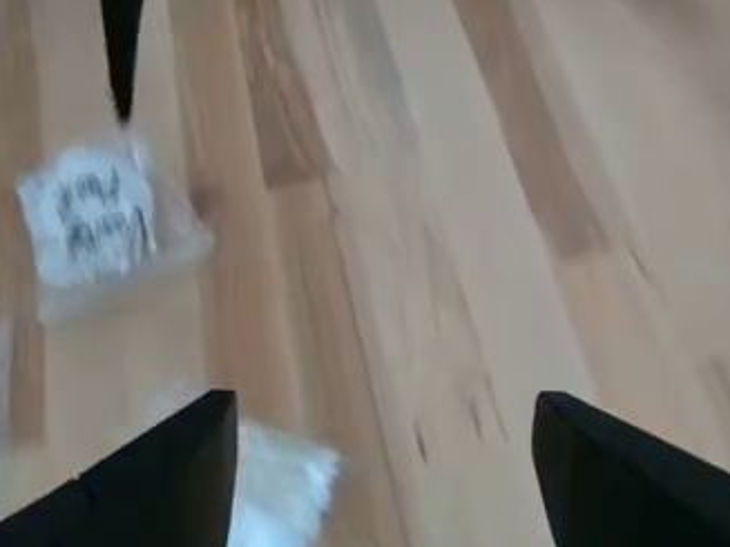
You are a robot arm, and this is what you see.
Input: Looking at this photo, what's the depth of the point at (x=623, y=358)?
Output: Close to 33.1cm.
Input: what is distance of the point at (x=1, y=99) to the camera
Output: The point at (x=1, y=99) sits about 45.8cm away.
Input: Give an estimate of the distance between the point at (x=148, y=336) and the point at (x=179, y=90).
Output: Approximately 16.2cm.
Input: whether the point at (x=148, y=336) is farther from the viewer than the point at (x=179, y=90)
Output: No
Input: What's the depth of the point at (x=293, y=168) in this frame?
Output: 40.2cm or so.
